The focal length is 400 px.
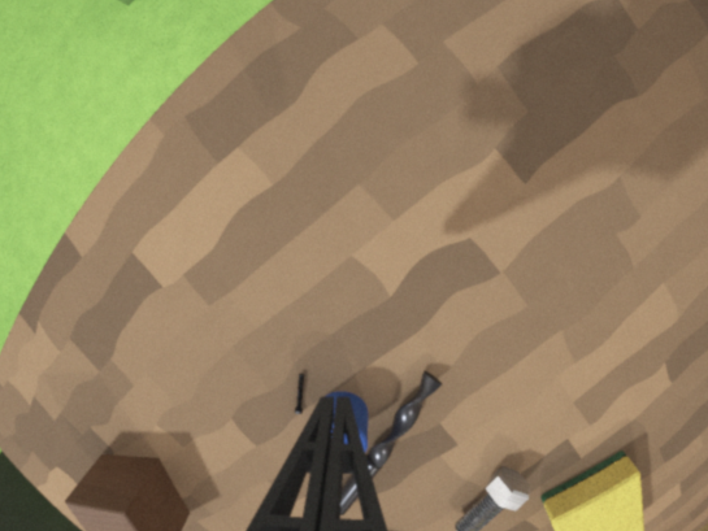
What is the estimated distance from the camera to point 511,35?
6.07 inches

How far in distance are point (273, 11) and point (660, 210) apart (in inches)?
8.83

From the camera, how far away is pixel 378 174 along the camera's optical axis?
0.174 meters

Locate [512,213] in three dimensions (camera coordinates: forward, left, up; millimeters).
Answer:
(176, -75, 25)

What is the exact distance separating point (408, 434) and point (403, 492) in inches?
1.97

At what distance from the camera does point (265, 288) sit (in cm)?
19.0

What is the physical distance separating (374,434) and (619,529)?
20.7 centimetres

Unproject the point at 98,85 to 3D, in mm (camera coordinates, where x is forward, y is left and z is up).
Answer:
(1039, 860, 606)

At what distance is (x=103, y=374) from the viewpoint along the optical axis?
0.210 meters

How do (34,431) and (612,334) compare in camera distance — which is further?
(34,431)

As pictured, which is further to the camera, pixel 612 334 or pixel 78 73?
pixel 78 73

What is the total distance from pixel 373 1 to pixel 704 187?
21.0 centimetres

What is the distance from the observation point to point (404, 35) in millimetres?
158

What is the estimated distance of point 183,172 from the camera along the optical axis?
177mm

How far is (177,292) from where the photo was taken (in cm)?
19.3

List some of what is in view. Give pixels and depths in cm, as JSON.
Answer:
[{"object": "sponge", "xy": [598, 512], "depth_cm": 19.2}, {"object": "bolt", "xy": [299, 395], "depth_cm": 20.0}, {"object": "cube", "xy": [130, 508], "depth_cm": 17.7}]

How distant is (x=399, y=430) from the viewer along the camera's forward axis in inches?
7.72

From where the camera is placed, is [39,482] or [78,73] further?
[78,73]
